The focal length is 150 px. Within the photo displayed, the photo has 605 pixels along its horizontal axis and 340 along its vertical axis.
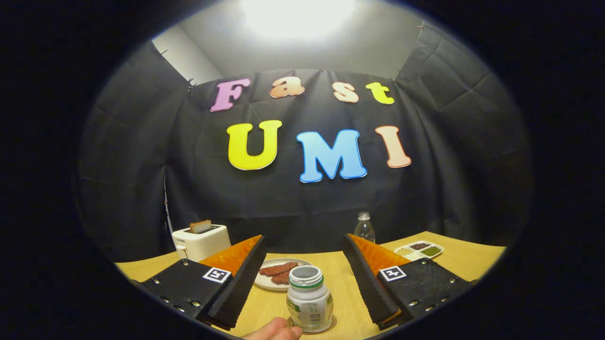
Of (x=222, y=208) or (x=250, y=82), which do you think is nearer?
(x=222, y=208)

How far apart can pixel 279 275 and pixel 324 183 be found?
1.720 feet

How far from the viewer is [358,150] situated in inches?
31.89

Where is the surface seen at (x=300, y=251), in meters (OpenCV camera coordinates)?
(-0.034, 0.421, 0.674)

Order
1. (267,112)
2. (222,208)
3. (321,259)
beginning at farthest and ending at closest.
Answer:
1. (267,112)
2. (222,208)
3. (321,259)

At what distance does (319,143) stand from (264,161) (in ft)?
0.995

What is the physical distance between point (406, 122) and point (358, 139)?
0.472m

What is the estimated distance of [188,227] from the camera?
625 millimetres

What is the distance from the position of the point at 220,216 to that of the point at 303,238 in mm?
426

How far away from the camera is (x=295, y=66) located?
3.329ft

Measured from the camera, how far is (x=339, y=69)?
3.363 ft

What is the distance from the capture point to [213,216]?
2.154 ft

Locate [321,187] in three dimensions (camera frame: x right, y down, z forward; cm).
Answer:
(6.9, 6.1, 74.9)

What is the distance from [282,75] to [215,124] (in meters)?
0.658

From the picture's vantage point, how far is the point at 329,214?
723mm

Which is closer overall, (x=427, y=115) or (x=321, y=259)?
(x=321, y=259)

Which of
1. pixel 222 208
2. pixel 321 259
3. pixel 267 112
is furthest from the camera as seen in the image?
pixel 267 112

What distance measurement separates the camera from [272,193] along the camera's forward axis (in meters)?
0.722

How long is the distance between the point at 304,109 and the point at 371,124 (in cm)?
42.5

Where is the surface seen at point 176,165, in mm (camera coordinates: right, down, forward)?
(-763, -75, 665)

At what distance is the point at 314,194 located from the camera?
73.9 cm

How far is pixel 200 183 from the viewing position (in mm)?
682
